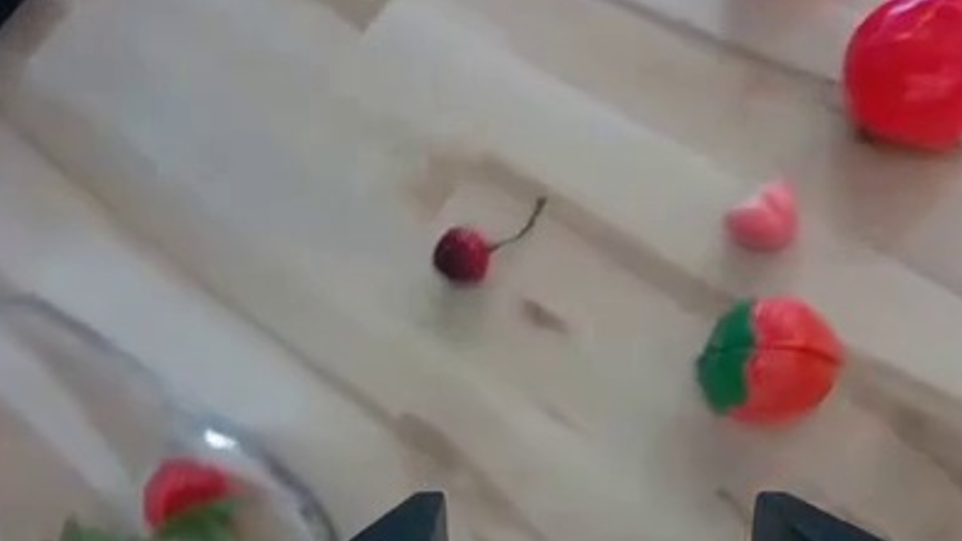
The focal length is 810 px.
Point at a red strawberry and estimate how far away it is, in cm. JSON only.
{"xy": [187, 482], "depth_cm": 31.1}
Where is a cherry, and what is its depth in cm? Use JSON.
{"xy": [462, 256], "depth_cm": 32.1}
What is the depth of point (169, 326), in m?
0.365
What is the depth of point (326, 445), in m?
0.331
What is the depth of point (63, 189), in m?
0.404
